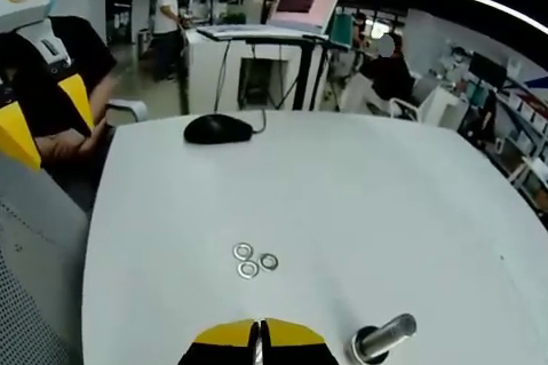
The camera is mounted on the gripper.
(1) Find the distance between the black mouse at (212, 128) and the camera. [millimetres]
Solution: Somewhere near 361 millimetres.
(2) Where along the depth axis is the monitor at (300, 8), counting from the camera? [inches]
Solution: Around 18.4 inches.
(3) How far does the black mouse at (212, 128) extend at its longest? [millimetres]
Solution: It's 108 millimetres long.
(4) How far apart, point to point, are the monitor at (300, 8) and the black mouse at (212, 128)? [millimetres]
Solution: It's about 470 millimetres.
